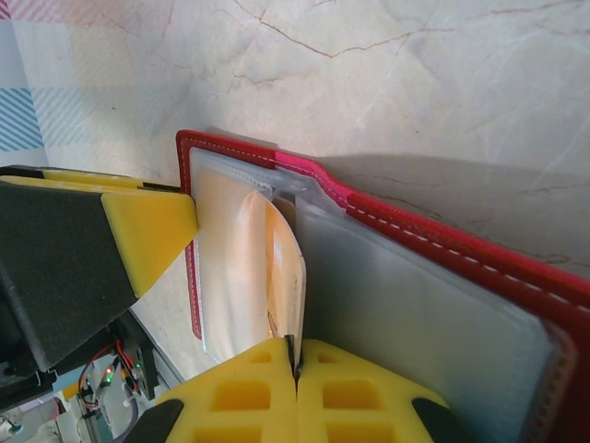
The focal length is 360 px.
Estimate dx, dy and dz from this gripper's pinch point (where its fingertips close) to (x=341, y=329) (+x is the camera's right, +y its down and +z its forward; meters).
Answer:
(0.012, -0.006, 0.005)

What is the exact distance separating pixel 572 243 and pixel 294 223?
0.065 m

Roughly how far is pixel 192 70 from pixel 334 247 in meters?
0.095

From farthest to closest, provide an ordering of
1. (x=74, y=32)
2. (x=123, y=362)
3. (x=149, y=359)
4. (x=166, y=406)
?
(x=123, y=362) → (x=149, y=359) → (x=74, y=32) → (x=166, y=406)

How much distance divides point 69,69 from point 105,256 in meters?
0.252

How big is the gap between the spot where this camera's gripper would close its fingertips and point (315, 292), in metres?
0.020

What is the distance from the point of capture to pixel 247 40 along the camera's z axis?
0.363 ft

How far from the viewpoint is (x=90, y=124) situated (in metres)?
0.278

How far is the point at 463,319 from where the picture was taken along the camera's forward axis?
2.68 inches

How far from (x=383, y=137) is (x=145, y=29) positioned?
0.453 feet

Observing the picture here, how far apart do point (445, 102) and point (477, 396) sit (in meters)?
0.056

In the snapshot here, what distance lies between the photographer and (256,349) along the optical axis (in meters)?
0.082

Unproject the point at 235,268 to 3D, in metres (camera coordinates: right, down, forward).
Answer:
(-0.020, 0.017, 0.133)

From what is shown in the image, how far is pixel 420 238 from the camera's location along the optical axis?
74mm

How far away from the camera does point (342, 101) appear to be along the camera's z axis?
0.291 ft

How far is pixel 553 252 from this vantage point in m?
0.062

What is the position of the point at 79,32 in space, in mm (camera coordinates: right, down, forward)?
(-142, -128, 242)

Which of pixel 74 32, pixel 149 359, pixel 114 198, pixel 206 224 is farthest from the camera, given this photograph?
pixel 149 359

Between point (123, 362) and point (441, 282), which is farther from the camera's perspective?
point (123, 362)

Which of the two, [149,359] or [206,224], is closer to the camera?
[206,224]

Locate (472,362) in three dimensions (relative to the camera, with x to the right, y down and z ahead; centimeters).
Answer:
(3.4, 2.6, 6.7)

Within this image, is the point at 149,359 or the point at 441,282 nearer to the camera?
the point at 441,282

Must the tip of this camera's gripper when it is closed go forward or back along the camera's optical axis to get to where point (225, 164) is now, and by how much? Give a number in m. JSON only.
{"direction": "forward", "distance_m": 0.034}

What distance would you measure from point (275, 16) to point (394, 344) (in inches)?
3.57

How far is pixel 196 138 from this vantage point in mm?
141

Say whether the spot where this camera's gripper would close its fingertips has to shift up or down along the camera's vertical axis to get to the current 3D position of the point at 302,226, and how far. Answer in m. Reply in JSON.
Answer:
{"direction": "up", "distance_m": 0.034}

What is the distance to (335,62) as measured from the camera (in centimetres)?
8.7
